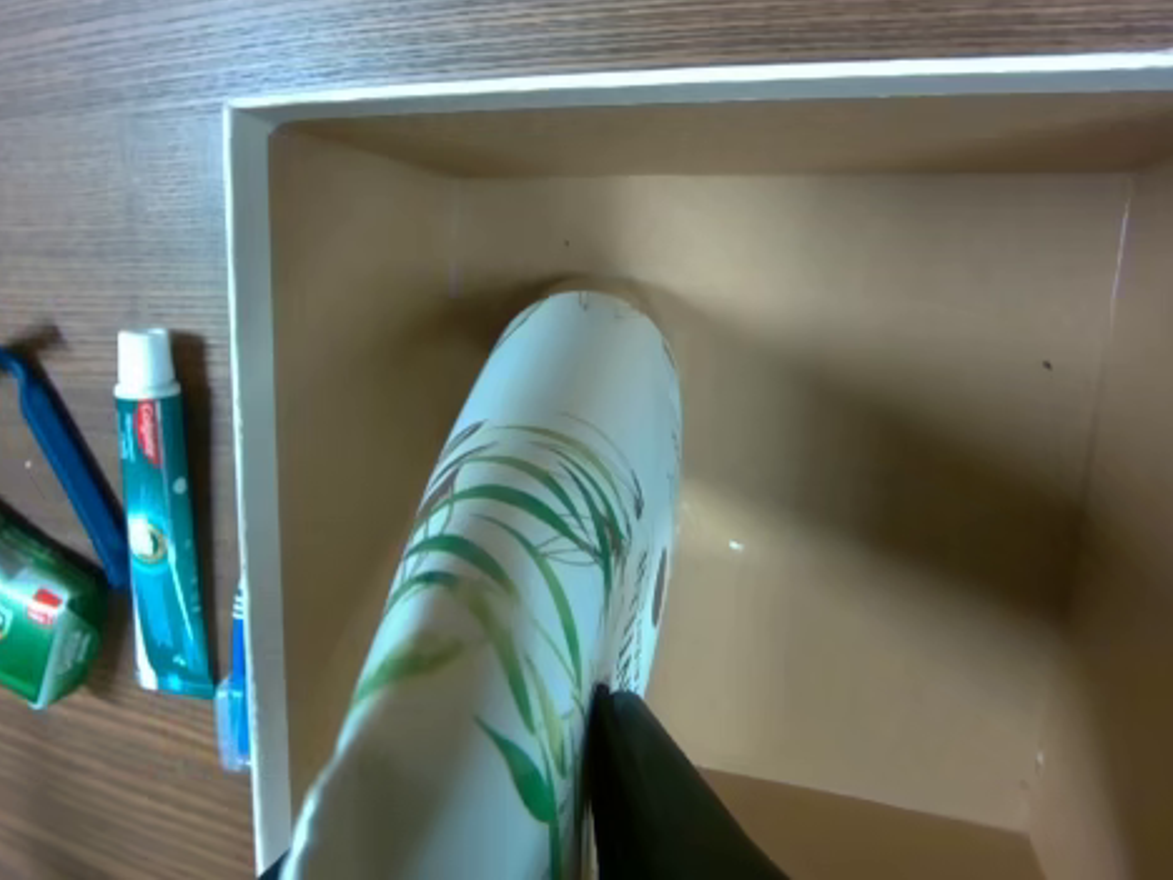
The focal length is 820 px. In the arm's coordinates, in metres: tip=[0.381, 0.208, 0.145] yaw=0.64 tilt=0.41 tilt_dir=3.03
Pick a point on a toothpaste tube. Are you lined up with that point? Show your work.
Toothpaste tube: pixel (174, 653)
Where the gripper would land: (701, 469)
Error right in the picture: about -0.197 m
Error up in the picture: about -0.087 m
Picture right, in the arm's axes = (cos(yaw), sin(yaw)) = (cos(0.64), sin(0.64)) = (0.802, 0.597)
Picture up, in the arm's axes = (-sin(yaw), cos(yaw)) = (-0.597, 0.802)
Move = error right * picture right + error up * picture up = -0.197 * (0.802, 0.597) + (-0.087) * (-0.597, 0.802) = (-0.106, -0.187) m
Target = tip + move = (0.381, 0.208) + (-0.106, -0.187) = (0.275, 0.021) m
Length of the move = sqrt((-0.106)^2 + (-0.187)^2) = 0.215 m
Lined up (within 0.02 m)? 0.215 >= 0.02, so no
